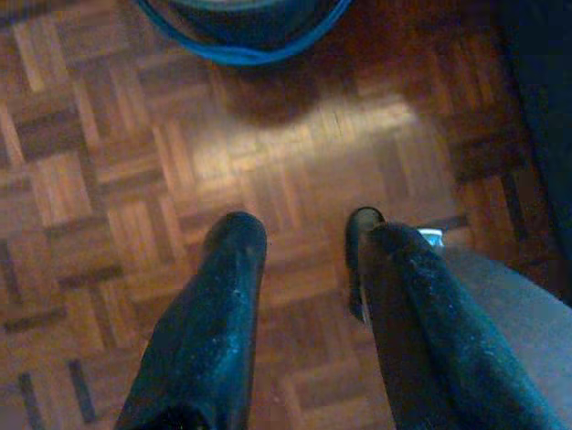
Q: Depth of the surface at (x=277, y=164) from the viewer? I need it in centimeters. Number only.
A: 64.9
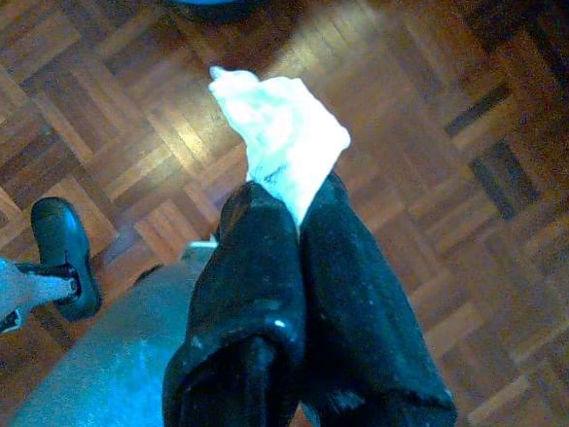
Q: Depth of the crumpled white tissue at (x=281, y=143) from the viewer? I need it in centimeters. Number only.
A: 8.1
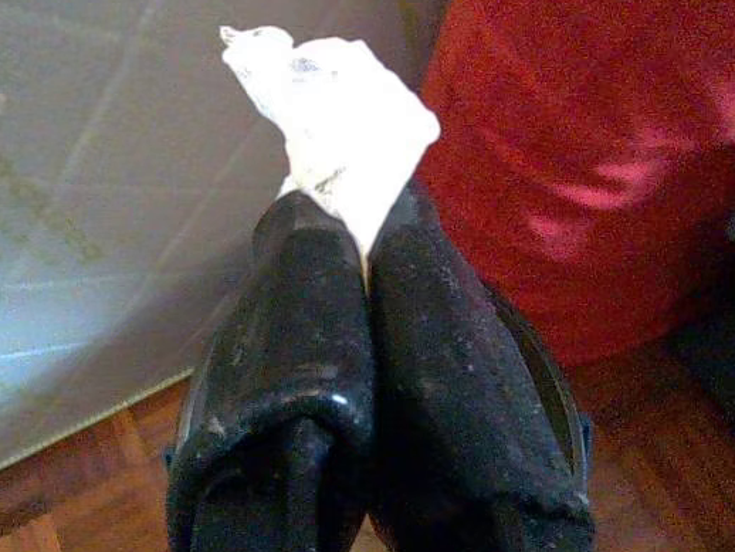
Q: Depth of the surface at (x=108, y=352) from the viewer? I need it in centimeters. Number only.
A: 53.2
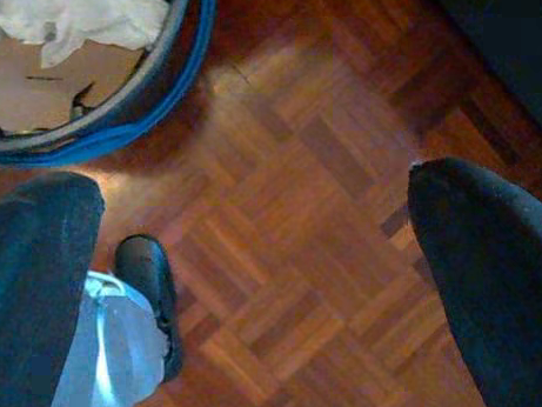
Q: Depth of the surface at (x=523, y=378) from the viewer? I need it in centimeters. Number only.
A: 6.8
